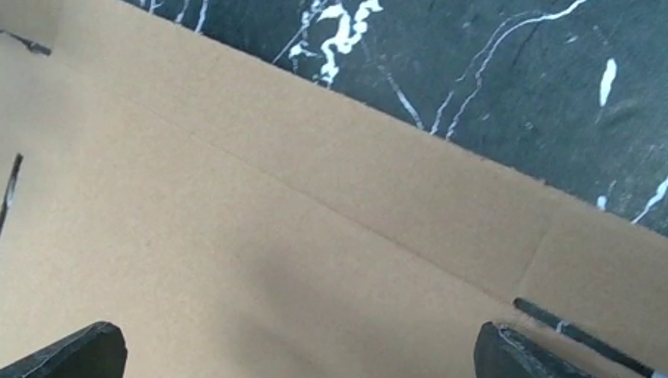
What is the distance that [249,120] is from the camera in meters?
0.198

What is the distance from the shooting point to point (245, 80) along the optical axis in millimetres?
200

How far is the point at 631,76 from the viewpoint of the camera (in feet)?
0.479

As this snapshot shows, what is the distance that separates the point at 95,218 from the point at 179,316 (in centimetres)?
5.2

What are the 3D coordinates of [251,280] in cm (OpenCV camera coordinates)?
(-2.5, 2.8, 19.3)

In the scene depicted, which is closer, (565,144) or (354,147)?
(565,144)

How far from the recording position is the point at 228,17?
20.6 cm

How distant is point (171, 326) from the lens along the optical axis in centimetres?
20.7

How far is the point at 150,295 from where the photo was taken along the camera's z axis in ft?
0.697

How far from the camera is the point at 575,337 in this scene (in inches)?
5.71

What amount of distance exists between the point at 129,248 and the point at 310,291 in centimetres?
7.4

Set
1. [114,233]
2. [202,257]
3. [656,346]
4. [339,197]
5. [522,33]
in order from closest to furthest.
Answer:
1. [656,346]
2. [522,33]
3. [339,197]
4. [202,257]
5. [114,233]

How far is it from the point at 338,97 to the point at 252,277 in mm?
59

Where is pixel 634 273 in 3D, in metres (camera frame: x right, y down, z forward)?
(0.066, 0.019, 0.141)

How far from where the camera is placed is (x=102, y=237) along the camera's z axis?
0.226 meters

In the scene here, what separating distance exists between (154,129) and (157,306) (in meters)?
0.059

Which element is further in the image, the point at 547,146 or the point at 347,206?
the point at 347,206

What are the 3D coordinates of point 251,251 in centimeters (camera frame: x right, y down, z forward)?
(-2.5, 1.9, 19.4)

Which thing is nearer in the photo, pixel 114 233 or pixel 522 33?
pixel 522 33

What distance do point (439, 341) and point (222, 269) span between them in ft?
0.239

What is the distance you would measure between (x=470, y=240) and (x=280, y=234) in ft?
0.188

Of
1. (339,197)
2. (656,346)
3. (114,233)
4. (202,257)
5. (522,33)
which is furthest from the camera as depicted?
(114,233)

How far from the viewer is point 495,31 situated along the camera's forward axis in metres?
0.163
